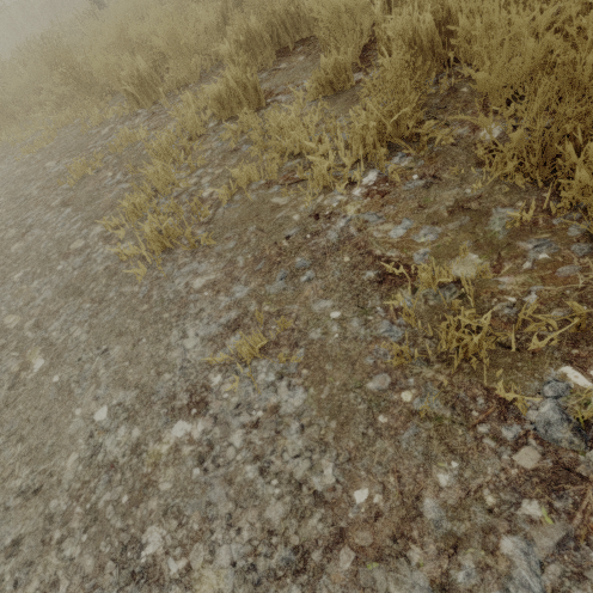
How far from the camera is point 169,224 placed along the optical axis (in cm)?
248

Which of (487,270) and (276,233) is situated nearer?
(487,270)

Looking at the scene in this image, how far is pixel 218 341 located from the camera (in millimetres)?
1731

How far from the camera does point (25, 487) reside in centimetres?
154

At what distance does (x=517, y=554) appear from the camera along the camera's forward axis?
89cm

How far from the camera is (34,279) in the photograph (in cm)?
285

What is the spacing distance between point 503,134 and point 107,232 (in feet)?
8.70

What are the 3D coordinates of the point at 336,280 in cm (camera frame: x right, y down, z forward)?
(18, -6, 173)

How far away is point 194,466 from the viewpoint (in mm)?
1340

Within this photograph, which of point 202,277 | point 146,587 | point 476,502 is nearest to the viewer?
point 476,502

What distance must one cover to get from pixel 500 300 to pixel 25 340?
261 cm

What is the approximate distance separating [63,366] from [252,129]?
2269mm

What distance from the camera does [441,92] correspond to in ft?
8.16

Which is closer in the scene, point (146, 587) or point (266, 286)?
point (146, 587)

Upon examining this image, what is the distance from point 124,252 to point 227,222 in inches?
31.4

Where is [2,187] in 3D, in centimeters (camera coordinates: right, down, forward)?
(-382, -140, 497)

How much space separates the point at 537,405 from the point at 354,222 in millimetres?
1159

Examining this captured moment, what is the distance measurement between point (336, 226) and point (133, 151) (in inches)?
115

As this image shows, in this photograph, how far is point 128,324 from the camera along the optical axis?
2055mm

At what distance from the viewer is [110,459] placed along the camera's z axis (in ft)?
4.88

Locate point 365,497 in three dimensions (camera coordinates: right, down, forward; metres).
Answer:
(0.20, 0.60, 1.09)

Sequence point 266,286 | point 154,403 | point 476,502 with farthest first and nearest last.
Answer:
point 266,286 > point 154,403 > point 476,502

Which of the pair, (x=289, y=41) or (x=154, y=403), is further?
(x=289, y=41)
